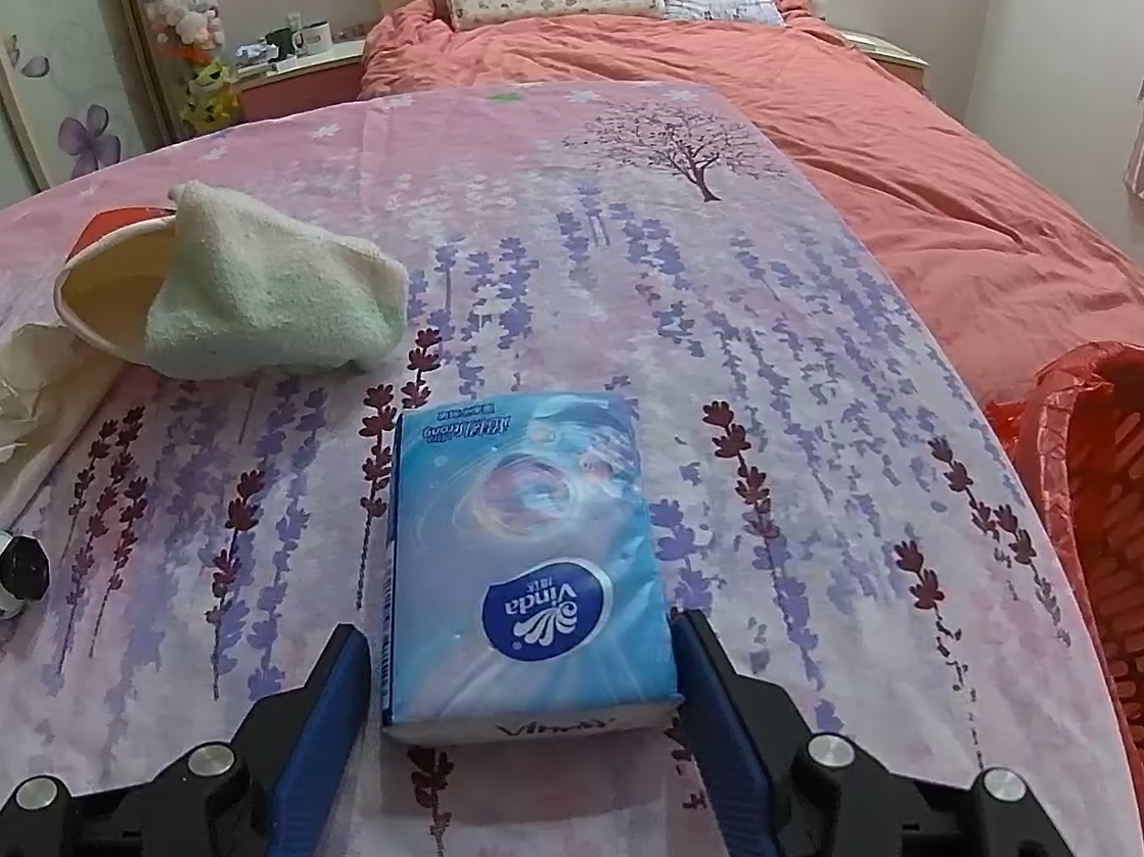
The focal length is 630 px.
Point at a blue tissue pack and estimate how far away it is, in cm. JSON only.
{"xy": [522, 589], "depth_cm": 11.1}
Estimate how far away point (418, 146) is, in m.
0.289
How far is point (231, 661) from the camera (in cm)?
12.4
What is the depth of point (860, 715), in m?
0.109
